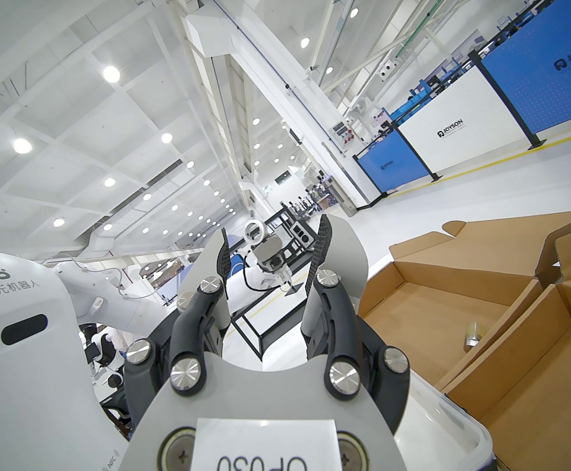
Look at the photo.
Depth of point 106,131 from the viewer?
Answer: approximately 2.89m
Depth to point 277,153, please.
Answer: approximately 5.68m
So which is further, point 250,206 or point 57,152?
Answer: point 250,206
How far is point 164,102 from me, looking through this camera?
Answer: approximately 3.23m
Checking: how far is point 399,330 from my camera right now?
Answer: approximately 0.46m
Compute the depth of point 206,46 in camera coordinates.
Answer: approximately 2.44m
